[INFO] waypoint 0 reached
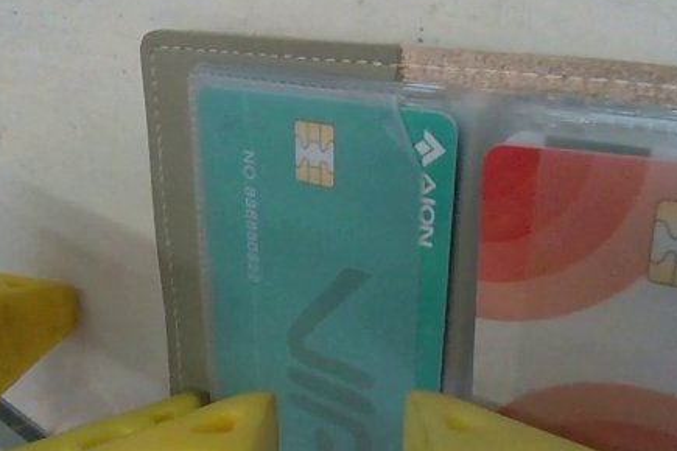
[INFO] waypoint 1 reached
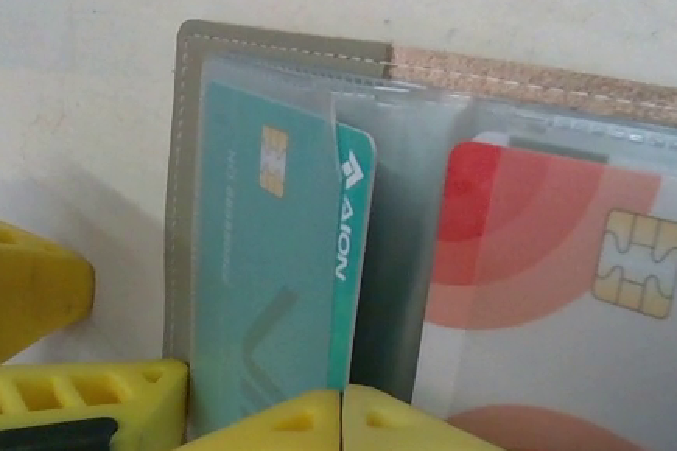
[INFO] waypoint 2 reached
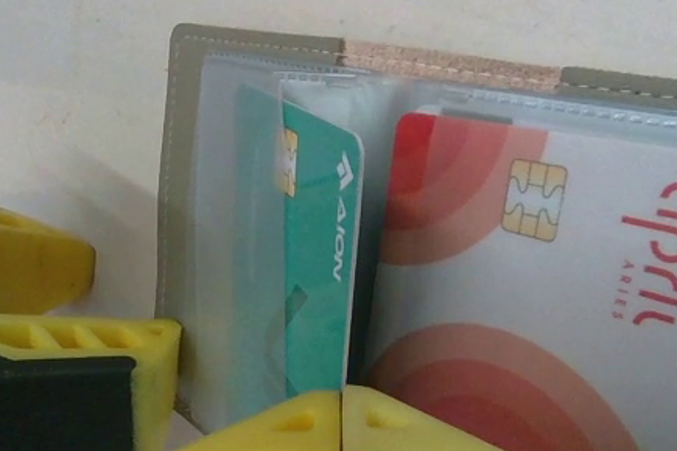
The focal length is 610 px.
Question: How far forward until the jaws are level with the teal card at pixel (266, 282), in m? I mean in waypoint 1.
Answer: 0.027 m

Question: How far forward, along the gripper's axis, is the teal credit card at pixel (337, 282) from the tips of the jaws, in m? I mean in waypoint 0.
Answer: 0.027 m

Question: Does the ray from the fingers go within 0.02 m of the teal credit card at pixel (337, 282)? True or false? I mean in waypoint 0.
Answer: true

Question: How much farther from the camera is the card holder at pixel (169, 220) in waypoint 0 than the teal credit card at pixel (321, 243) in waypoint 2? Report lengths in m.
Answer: 0.043 m

